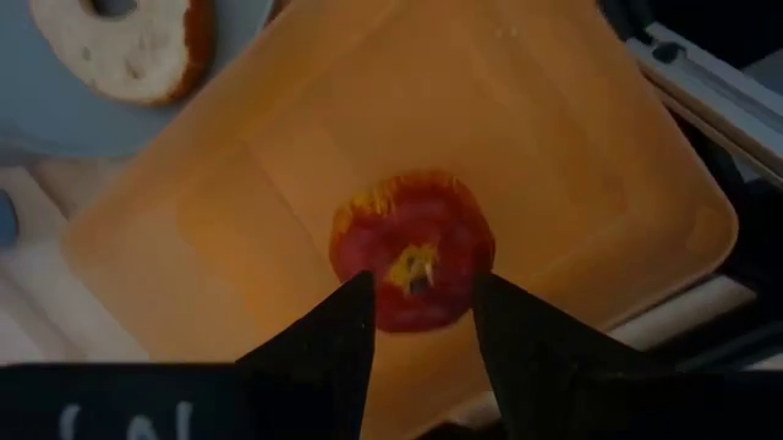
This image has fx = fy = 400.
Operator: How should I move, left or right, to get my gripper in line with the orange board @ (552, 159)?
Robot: Right
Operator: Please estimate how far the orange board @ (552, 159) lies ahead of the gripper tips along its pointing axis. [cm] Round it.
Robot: 13 centimeters
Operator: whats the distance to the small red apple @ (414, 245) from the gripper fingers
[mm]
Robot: 57 millimeters
